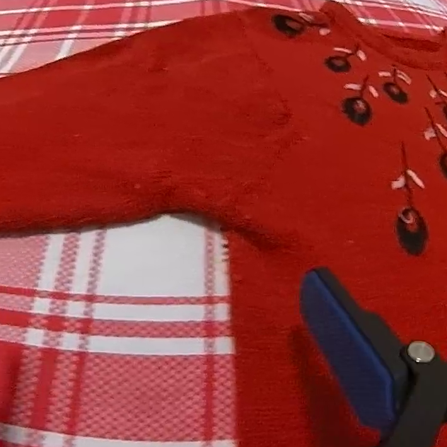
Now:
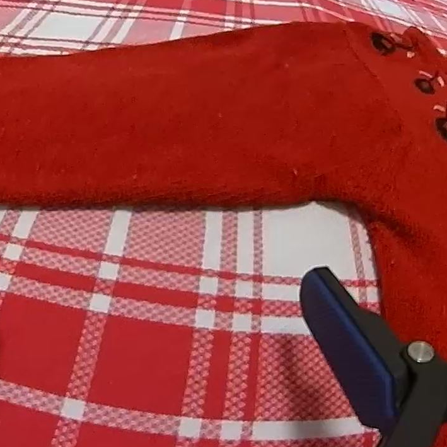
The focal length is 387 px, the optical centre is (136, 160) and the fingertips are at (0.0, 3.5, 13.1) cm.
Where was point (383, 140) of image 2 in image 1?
[258, 136]
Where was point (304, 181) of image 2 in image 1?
[148, 193]
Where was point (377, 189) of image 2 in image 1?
[233, 194]
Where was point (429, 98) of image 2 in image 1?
[341, 76]
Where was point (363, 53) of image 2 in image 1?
[258, 40]
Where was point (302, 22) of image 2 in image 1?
[196, 17]
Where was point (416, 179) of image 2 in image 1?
[294, 175]
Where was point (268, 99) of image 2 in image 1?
[133, 108]
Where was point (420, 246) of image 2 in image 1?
[286, 254]
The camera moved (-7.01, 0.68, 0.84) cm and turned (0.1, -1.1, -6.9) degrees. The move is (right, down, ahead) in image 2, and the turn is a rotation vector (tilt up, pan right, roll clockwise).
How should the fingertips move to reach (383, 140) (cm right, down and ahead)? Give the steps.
In image 1: (258, 136)
Lens distortion: too large to triangulate
Depth by eye ≈ 18.8 cm
Right of the camera ≈ 14.1 cm
Down from the camera ≈ -1.1 cm
From the fingertips = (right, down, depth) − fingertips = (14.1, -1.1, 18.8) − (0.0, 3.5, 13.1) = (14.1, -4.6, 5.7) cm
If I closed now, would that point be between the fingertips? no
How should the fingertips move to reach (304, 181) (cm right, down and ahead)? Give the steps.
In image 1: (148, 193)
Lens distortion: too large to triangulate
Depth by eye ≈ 16.8 cm
Right of the camera ≈ 7.8 cm
Down from the camera ≈ 1.0 cm
From the fingertips = (right, down, depth) − fingertips = (7.8, 1.0, 16.8) − (0.0, 3.5, 13.1) = (7.8, -2.5, 3.7) cm
If I closed now, would that point be between the fingertips? no
